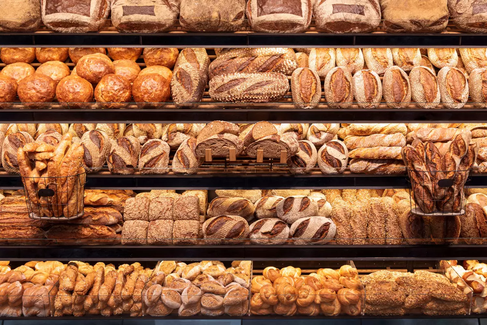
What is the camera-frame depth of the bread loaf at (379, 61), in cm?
315.6
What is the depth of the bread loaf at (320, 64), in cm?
316.4
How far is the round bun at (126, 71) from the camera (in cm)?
307.8
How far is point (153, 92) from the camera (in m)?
2.867
